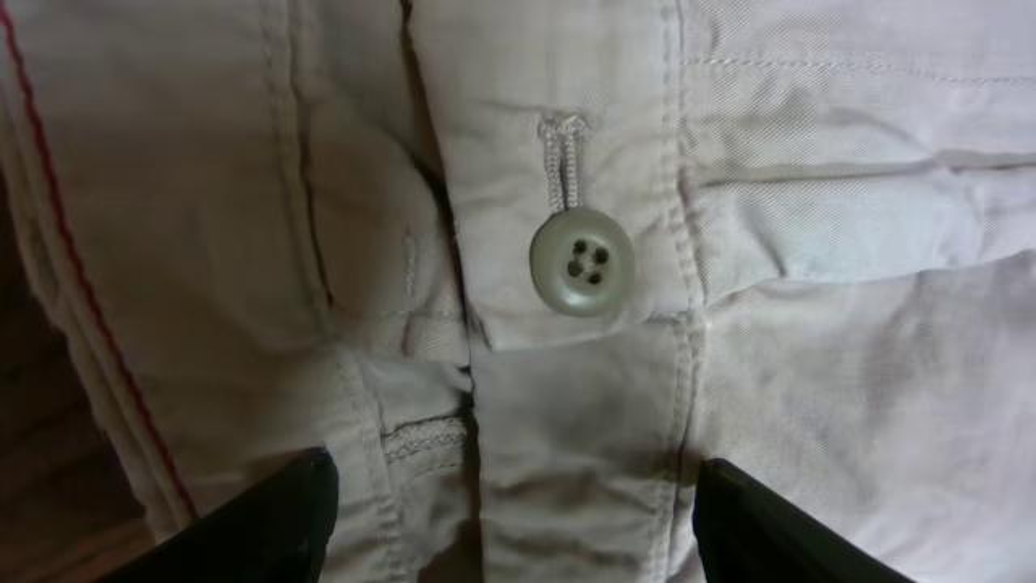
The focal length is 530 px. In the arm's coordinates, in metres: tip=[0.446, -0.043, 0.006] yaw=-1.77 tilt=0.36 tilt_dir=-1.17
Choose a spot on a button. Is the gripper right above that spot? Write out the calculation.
Button: at (580, 256)
Going straight down, the gripper lands at: (509, 468)
Gap right in the picture ≈ 0.010 m
Gap up in the picture ≈ 0.041 m
Picture right, in the arm's axes = (cos(yaw), sin(yaw)) = (cos(-1.77), sin(-1.77)) = (-0.198, -0.980)
Picture up, in the arm's axes = (-sin(yaw), cos(yaw)) = (0.980, -0.198)
Move = gap right * picture right + gap up * picture up = 0.010 * (-0.198, -0.980) + 0.041 * (0.980, -0.198) = (0.038, -0.018) m
Goal = tip + move = (0.446, -0.043) + (0.038, -0.018) = (0.484, -0.061) m
Length of the move = sqrt(0.038^2 + (-0.018)^2) = 0.042 m
Lined up (within 0.02 m)? 0.042 >= 0.02, so no
